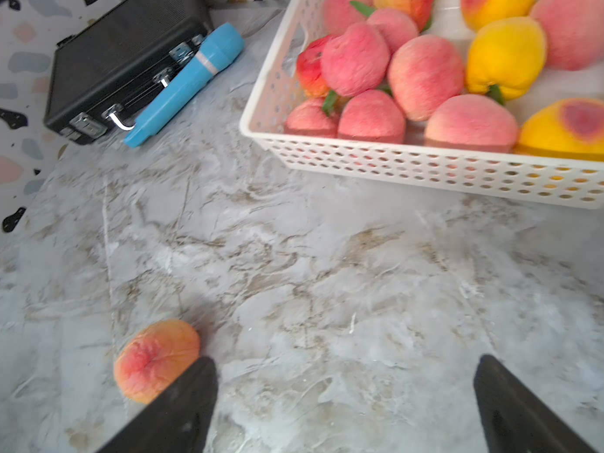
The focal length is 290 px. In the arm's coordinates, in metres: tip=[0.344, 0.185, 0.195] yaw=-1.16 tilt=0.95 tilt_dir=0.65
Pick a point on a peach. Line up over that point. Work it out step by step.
Peach: pixel (580, 12)
Spot straight below the gripper: (414, 363)
Gap right in the picture ≈ 0.166 m
Gap up in the picture ≈ 0.243 m
Picture right, in the arm's axes = (cos(yaw), sin(yaw)) = (cos(-1.16), sin(-1.16)) = (0.399, -0.917)
Picture up, in the arm's axes = (-sin(yaw), cos(yaw)) = (0.917, 0.399)
Move = gap right × picture right + gap up × picture up = 0.166 × (0.399, -0.917) + 0.243 × (0.917, 0.399) = (0.289, -0.055) m
Target = tip + move = (0.344, 0.185) + (0.289, -0.055) = (0.633, 0.130) m
Length of the move = √(0.289² + (-0.055)²) = 0.294 m
Lined up before the move (within 0.02 m)? 0.294 ≥ 0.02, so no
